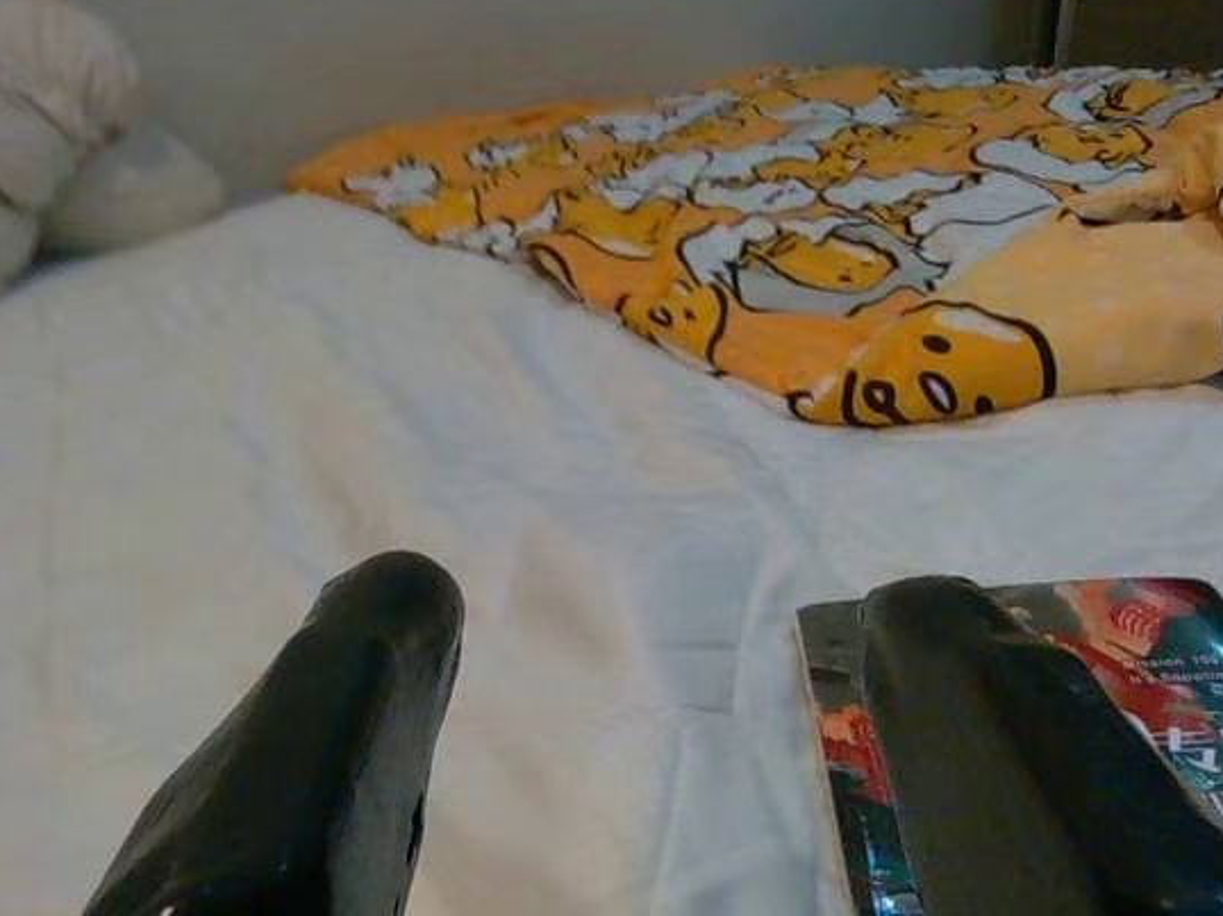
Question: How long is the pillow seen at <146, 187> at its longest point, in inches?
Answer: ~7.2 inches.

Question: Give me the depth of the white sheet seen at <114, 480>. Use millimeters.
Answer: ~508 millimeters.

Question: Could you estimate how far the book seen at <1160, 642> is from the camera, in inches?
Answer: ~11.5 inches.

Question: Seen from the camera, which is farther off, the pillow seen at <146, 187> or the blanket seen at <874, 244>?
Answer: The pillow.

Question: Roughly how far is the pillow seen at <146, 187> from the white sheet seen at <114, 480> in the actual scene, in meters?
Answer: ~0.593 meters.

